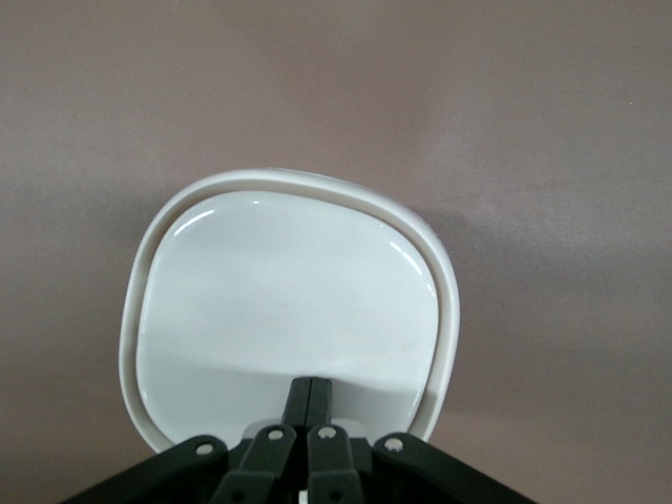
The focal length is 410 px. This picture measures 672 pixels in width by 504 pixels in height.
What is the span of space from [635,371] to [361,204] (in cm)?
26.1

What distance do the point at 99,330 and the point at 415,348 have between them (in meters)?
0.257

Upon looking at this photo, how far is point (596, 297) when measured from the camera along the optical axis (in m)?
0.279

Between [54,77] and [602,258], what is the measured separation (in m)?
0.404

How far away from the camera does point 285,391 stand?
15.6 cm

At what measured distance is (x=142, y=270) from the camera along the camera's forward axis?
0.155 meters

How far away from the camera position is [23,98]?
0.940ft

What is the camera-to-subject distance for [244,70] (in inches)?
10.88

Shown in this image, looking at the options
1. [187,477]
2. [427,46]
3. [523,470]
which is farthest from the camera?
[523,470]

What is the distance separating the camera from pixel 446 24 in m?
0.268

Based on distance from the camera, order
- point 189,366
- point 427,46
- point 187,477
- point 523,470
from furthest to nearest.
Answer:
point 523,470, point 427,46, point 189,366, point 187,477

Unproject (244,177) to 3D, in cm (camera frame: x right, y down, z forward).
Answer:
(-3.6, -2.8, 15.0)

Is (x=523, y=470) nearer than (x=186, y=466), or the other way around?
(x=186, y=466)

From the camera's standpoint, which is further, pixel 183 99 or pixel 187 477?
pixel 183 99

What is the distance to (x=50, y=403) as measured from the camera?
12.07 inches

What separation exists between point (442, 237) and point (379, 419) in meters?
0.155

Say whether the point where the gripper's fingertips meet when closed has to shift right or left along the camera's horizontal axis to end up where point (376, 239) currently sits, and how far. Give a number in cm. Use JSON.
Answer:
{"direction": "right", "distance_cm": 2.2}

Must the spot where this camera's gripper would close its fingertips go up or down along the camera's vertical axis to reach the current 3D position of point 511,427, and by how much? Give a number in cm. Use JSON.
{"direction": "down", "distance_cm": 7.3}

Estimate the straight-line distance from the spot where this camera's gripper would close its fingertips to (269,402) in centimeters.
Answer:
1.9

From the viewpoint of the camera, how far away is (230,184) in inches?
5.93

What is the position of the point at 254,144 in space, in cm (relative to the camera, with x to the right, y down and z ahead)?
(-6.0, -7.5, 28.1)

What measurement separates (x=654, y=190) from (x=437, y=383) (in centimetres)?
23.0

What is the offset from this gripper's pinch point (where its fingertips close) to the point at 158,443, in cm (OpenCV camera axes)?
(-6.5, 2.5, 1.0)

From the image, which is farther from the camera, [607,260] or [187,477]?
[607,260]

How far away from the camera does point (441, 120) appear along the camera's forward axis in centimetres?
27.3

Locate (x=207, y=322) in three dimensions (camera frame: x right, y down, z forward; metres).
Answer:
(-0.051, 0.027, 0.153)

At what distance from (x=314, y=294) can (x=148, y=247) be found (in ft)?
0.219
